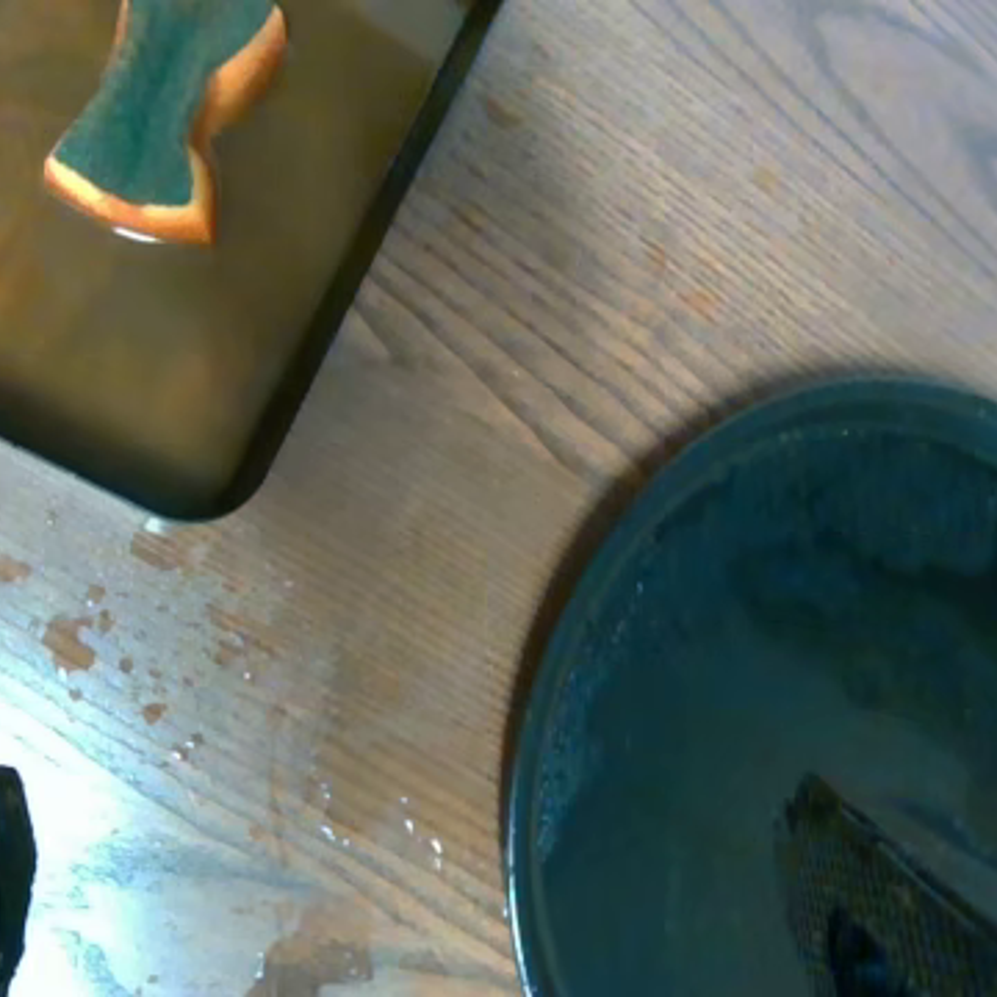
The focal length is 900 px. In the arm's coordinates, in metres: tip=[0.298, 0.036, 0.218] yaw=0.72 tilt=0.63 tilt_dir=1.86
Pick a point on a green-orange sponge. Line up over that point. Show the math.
Green-orange sponge: pixel (164, 112)
Where the gripper would land: (212, 666)
Gap right in the image: about -0.025 m
Gap up in the image: about 0.183 m
Image right, in the arm's axes = (cos(yaw), sin(yaw)) = (cos(0.72), sin(0.72)) = (0.752, 0.659)
Image up, in the arm's axes = (-sin(yaw), cos(yaw)) = (-0.659, 0.752)
Move = gap right * image right + gap up * image up = -0.025 * (0.752, 0.659) + 0.183 * (-0.659, 0.752) = (-0.139, 0.121) m
New position = tip + move = (0.298, 0.036) + (-0.139, 0.121) = (0.159, 0.157) m
Length of the move = sqrt((-0.139)^2 + 0.121^2) = 0.184 m
Lined up before moving (within 0.02 m)? 0.184 >= 0.02, so no
